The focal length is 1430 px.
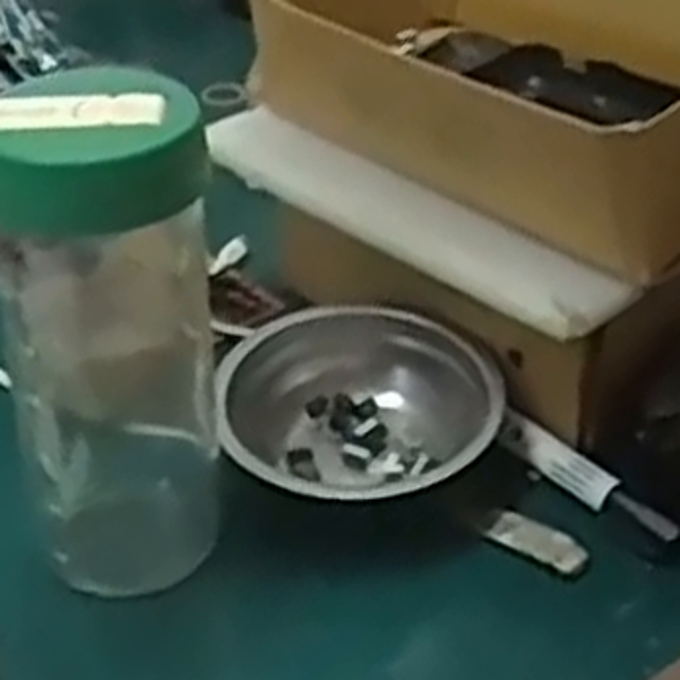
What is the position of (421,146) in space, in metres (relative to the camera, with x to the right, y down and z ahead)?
(0.037, -0.088, 0.644)

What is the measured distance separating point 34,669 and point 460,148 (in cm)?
29.5

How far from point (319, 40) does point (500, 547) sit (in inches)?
9.57

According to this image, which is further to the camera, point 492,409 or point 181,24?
point 181,24

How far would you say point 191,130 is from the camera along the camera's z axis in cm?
51.0

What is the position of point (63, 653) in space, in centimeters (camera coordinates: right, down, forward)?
(-12.1, 13.6, 64.4)

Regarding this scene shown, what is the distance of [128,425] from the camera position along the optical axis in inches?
25.33

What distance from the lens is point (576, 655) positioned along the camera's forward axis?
57.3cm

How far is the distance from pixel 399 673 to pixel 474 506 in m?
0.084

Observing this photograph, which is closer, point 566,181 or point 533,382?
point 566,181

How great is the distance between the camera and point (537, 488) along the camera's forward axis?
64.0 cm

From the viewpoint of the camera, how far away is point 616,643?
572mm

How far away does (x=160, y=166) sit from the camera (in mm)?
510

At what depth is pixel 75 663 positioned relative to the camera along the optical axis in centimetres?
64.5

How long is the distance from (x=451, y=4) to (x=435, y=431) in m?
0.270

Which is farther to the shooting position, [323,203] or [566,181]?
[323,203]

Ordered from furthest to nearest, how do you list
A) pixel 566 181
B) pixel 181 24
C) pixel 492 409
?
pixel 181 24 > pixel 492 409 > pixel 566 181

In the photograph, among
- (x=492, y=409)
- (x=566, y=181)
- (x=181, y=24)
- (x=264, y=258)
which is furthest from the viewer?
(x=181, y=24)

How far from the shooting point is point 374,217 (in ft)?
2.137

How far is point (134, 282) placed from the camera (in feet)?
2.052

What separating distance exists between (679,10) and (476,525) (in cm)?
27.6

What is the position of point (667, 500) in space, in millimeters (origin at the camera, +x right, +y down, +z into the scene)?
(142, 69, 623)

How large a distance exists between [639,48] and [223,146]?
21.8 centimetres
